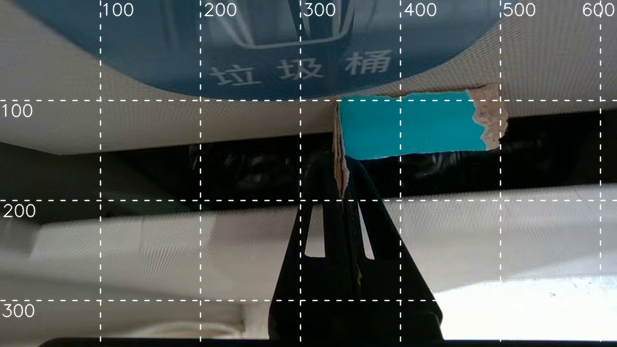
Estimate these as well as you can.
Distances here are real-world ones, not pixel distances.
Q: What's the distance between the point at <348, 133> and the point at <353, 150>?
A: ~0.007 m
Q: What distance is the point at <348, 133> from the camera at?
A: ~0.119 m
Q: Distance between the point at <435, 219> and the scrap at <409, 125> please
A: ~0.054 m
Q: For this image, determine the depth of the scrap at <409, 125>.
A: ~0.119 m
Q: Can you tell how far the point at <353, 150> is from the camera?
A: ~0.122 m
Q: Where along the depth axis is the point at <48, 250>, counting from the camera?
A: ~0.156 m
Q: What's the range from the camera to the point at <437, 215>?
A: ~0.148 m
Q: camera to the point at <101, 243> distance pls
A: ~0.155 m
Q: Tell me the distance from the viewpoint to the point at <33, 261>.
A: ~0.158 m
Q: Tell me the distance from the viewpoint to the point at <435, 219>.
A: ~0.148 m
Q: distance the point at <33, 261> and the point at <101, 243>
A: ~0.039 m
